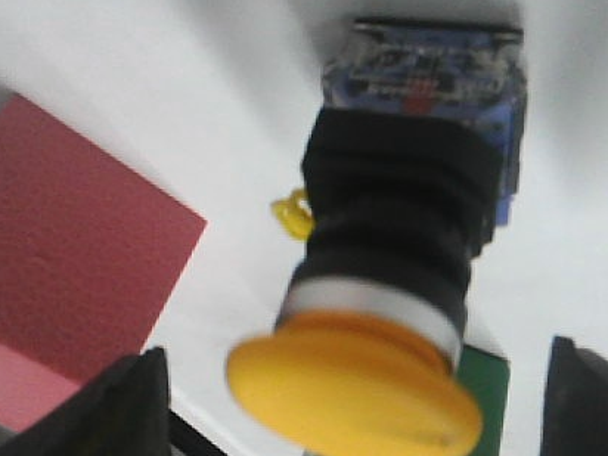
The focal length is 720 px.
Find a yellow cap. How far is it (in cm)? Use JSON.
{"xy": [346, 384], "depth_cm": 8.7}
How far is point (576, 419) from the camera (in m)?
0.104
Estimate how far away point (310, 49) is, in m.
0.149
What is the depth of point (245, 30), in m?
0.150
